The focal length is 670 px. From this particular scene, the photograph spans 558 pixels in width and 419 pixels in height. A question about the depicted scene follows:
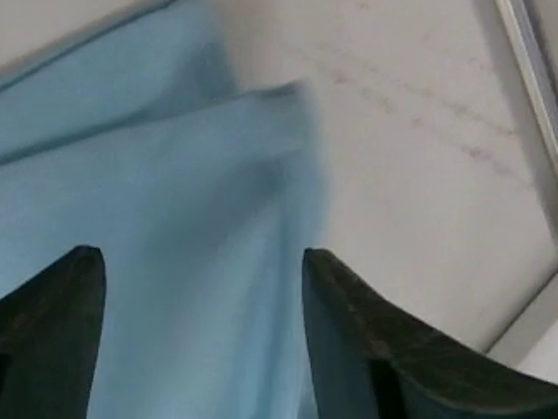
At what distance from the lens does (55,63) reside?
238mm

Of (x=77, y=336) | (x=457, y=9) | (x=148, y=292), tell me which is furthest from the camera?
(x=457, y=9)

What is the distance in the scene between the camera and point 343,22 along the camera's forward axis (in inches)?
11.67

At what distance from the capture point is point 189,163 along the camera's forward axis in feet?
0.898

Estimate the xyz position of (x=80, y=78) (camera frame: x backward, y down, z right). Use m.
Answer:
(-0.244, -0.049, -0.075)

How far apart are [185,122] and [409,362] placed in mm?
200

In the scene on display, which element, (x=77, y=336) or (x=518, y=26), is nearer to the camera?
(x=77, y=336)

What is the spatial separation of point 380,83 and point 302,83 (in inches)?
1.65

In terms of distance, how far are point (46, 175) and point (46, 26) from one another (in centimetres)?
5.6

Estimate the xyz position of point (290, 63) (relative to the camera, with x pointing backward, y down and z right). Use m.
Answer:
(-0.289, -0.064, 0.005)

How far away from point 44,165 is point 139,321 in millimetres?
80

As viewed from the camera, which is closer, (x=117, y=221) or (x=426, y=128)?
(x=117, y=221)

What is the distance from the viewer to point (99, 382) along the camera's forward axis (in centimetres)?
28.1

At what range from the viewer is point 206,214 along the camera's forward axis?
0.281m

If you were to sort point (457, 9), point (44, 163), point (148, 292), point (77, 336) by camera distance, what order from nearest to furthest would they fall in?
point (77, 336) < point (44, 163) < point (148, 292) < point (457, 9)

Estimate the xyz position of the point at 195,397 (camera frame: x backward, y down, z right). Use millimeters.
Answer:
(-306, 86, -39)

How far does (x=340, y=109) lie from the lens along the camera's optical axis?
30.7 cm

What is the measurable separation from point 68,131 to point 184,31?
6.0cm

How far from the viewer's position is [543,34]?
0.337 metres

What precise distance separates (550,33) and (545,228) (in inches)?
4.63

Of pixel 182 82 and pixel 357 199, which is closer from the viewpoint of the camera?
pixel 182 82

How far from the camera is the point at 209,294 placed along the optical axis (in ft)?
0.953

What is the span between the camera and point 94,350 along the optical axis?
14.4 centimetres
